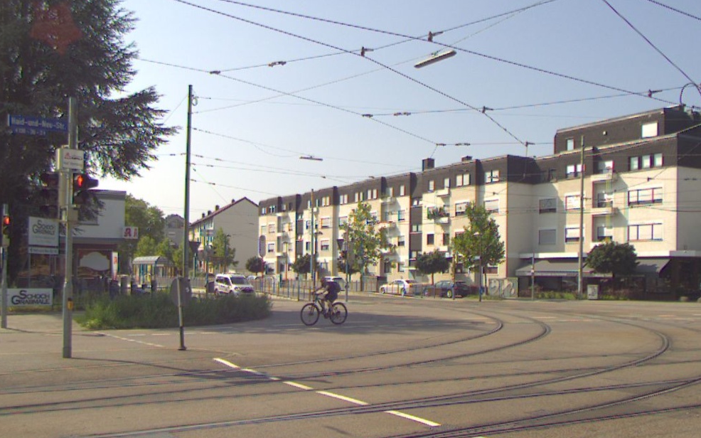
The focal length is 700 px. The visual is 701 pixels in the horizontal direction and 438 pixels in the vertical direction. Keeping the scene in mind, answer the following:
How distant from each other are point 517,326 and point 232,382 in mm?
13541

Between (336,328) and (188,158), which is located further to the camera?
(188,158)

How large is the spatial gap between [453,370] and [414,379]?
1.35 meters

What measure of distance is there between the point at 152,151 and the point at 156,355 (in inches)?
1049

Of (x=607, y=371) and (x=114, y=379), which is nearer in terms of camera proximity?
(x=114, y=379)

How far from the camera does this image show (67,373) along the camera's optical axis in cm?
985

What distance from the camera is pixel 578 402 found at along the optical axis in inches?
347

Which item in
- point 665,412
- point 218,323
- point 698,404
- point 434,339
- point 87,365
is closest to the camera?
point 665,412

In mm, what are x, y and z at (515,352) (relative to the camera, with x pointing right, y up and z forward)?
(3224, -2554, 14181)

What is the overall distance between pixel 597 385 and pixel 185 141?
105 ft

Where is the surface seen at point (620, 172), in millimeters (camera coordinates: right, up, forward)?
(22185, 3586, 60995)

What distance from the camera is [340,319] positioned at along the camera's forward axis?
22913 millimetres

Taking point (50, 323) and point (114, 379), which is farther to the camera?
point (50, 323)

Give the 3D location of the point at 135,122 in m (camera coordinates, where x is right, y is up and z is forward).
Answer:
(-10.83, 4.66, 34.49)

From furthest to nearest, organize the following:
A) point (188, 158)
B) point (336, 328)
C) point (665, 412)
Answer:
point (188, 158) → point (336, 328) → point (665, 412)

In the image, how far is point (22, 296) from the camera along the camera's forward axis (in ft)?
76.8

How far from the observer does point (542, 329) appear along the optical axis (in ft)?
66.1

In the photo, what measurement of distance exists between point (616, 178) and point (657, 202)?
4.29 metres

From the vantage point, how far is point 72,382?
921 centimetres

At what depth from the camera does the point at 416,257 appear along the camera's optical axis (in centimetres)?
7025

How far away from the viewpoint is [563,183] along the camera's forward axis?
65.0m

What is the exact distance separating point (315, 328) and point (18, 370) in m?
10.2

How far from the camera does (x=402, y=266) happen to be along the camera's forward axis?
78.1 meters
